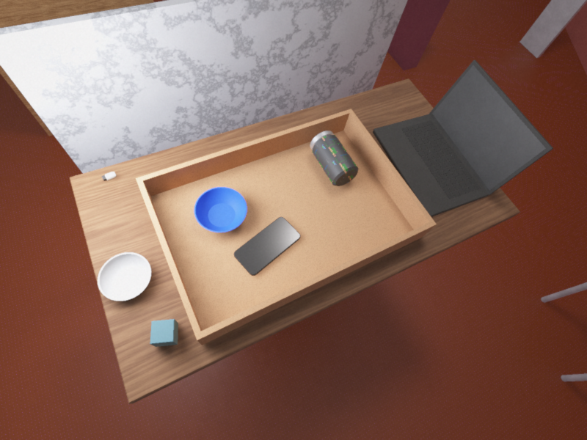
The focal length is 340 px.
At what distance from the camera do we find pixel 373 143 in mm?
926

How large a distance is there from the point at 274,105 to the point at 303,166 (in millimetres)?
374

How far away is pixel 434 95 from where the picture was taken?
245.1 cm

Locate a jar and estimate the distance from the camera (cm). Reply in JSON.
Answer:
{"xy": [334, 158], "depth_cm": 88.6}

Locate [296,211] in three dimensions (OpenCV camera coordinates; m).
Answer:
(0.007, -0.022, 0.888)

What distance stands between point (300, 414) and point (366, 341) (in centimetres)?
43.7

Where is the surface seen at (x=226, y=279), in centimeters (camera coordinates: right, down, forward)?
(-15.4, 13.5, 78.8)

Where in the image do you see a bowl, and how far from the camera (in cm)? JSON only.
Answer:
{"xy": [220, 209], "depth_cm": 86.3}

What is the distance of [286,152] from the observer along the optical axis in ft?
3.186

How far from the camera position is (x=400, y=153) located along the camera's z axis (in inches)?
39.50

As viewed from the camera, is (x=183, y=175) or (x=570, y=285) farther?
(x=570, y=285)

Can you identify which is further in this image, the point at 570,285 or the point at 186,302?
the point at 570,285

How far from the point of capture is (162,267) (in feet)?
2.583

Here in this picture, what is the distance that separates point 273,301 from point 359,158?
19.81 inches

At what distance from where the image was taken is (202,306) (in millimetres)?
754

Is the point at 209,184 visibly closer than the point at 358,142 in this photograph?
Yes

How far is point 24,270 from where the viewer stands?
5.257 feet

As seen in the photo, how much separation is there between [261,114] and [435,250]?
2.422ft

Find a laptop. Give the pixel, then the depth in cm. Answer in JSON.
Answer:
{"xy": [463, 144], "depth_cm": 100.9}

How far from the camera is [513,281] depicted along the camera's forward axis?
6.088 feet
